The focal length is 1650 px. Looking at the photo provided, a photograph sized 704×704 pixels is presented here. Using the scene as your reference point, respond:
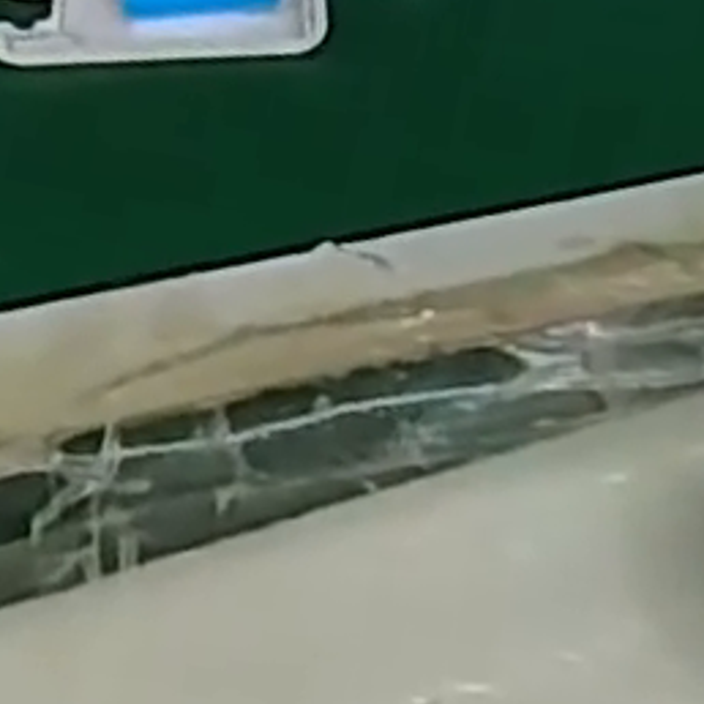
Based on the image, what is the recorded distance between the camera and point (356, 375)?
1.453 ft

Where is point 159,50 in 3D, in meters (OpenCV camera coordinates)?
(-0.061, -0.095, 0.517)

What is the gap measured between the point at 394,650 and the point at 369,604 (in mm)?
13

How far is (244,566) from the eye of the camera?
41.5 cm

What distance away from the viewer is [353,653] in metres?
0.40

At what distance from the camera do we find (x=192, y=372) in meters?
0.45

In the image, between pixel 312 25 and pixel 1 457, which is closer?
pixel 1 457

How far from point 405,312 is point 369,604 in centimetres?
8.8

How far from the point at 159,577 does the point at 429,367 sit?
0.298ft

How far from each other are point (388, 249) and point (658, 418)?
91mm

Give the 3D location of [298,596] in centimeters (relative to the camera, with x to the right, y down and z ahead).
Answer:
(-1.3, 5.9, 40.8)

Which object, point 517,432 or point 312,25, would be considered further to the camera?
point 312,25

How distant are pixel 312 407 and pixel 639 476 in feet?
0.29

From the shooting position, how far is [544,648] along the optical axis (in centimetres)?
40.7

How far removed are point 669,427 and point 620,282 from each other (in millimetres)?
48

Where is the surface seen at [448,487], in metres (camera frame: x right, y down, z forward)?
(0.025, 0.034, 0.429)

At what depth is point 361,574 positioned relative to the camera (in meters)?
0.41

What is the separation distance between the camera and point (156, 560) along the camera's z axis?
1.379ft

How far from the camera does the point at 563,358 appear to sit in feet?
1.48

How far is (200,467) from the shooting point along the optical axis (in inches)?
17.17
